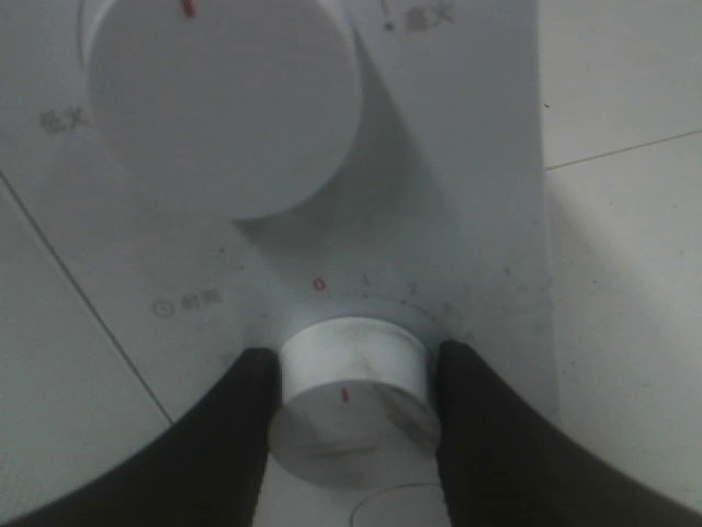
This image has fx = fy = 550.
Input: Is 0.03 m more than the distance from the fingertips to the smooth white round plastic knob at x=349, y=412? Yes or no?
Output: yes
